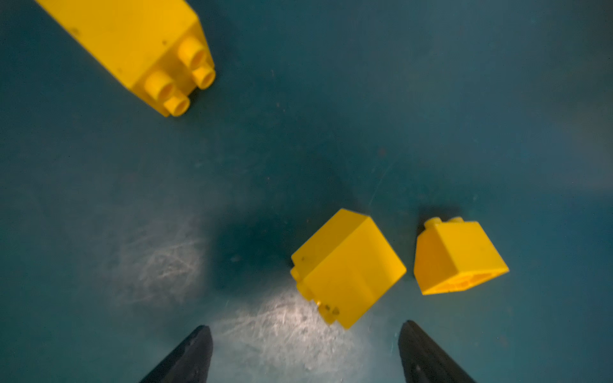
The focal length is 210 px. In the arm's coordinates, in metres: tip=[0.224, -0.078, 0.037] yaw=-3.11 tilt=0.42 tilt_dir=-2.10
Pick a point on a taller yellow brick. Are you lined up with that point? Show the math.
Taller yellow brick: pixel (133, 43)
Spot straight below the gripper: (293, 290)
Gap right in the image ≈ -0.055 m
Gap up in the image ≈ 0.099 m
Image right, in the arm's axes = (cos(yaw), sin(yaw)) = (cos(-3.11), sin(-3.11)) = (-1.000, -0.032)
Image up, in the arm's axes = (-sin(yaw), cos(yaw)) = (0.032, -1.000)
Move = gap right × image right + gap up × image up = -0.055 × (-1.000, -0.032) + 0.099 × (0.032, -1.000) = (0.058, -0.097) m
Target = tip + move = (0.224, -0.078) + (0.058, -0.097) = (0.282, -0.175) m
Length of the move = √(0.058² + (-0.097)²) = 0.113 m
Lined up (within 0.02 m)? 0.113 ≥ 0.02, so no
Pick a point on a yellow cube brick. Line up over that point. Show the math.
Yellow cube brick: pixel (348, 268)
Spot straight below the gripper: (293, 290)
Gap right in the image ≈ 0.019 m
Gap up in the image ≈ 0.022 m
Image right, in the arm's axes = (cos(yaw), sin(yaw)) = (cos(-3.11), sin(-3.11)) = (-1.000, -0.032)
Image up, in the arm's axes = (-sin(yaw), cos(yaw)) = (0.032, -1.000)
Move = gap right × image right + gap up × image up = 0.019 × (-1.000, -0.032) + 0.022 × (0.032, -1.000) = (-0.018, -0.023) m
Target = tip + move = (0.224, -0.078) + (-0.018, -0.023) = (0.206, -0.101) m
Length of the move = √((-0.018)² + (-0.023)²) = 0.029 m
Lined up already (within 0.02 m)? 0.029 ≥ 0.02, so no
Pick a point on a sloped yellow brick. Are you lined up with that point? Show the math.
Sloped yellow brick: pixel (458, 257)
Spot straight below the gripper: (293, 290)
Gap right in the image ≈ 0.083 m
Gap up in the image ≈ 0.019 m
Image right, in the arm's axes = (cos(yaw), sin(yaw)) = (cos(-3.11), sin(-3.11)) = (-1.000, -0.032)
Image up, in the arm's axes = (-sin(yaw), cos(yaw)) = (0.032, -1.000)
Move = gap right × image right + gap up × image up = 0.083 × (-1.000, -0.032) + 0.019 × (0.032, -1.000) = (-0.082, -0.022) m
Target = tip + move = (0.224, -0.078) + (-0.082, -0.022) = (0.142, -0.100) m
Length of the move = √((-0.082)² + (-0.022)²) = 0.085 m
Lined up (within 0.02 m)? 0.085 ≥ 0.02, so no
